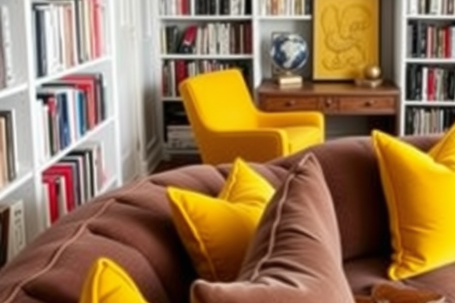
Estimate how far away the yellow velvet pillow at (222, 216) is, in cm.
131.8
